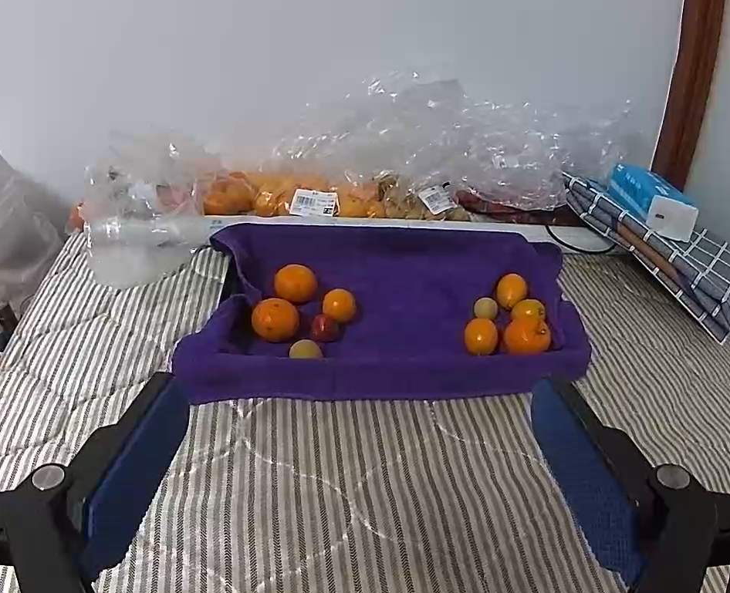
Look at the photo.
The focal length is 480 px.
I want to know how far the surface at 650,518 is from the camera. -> Approximately 2.6in.
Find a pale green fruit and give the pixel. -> 305,348
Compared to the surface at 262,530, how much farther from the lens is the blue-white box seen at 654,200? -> Approximately 10.6in.
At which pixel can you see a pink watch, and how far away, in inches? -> I can't find the pink watch in this picture.
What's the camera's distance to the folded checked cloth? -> Approximately 19.1in.
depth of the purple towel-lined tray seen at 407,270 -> Approximately 20.6in.
